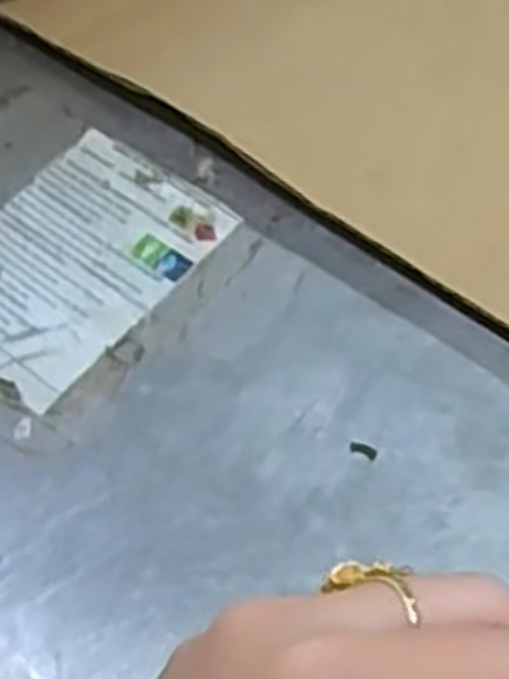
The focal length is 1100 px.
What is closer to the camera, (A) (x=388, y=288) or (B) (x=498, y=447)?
(B) (x=498, y=447)

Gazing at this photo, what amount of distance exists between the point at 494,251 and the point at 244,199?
0.288ft

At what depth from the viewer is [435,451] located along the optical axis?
316 millimetres

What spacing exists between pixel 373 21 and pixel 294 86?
4.9cm

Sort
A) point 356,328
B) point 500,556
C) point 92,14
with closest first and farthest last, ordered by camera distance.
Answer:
point 500,556
point 356,328
point 92,14

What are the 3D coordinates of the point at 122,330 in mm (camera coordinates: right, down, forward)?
(-41, -2, 356)

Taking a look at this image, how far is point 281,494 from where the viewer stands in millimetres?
318

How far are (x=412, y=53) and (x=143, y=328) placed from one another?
142 millimetres

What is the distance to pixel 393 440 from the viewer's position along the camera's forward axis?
1.052ft

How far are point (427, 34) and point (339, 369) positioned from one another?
0.473 feet

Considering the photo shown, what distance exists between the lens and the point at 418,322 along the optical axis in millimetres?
340

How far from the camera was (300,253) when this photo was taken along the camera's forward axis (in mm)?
363

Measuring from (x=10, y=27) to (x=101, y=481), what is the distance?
193 mm

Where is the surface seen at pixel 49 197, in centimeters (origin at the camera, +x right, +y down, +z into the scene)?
(-6.9, -4.7, 39.1)

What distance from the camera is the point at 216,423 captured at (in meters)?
0.33

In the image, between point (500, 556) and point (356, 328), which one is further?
point (356, 328)

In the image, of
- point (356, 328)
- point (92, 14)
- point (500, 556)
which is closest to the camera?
point (500, 556)

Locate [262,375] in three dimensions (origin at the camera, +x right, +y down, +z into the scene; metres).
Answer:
(0.003, 0.011, 0.341)

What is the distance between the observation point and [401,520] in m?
0.31

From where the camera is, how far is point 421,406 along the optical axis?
325 millimetres

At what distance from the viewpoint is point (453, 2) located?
0.42 metres
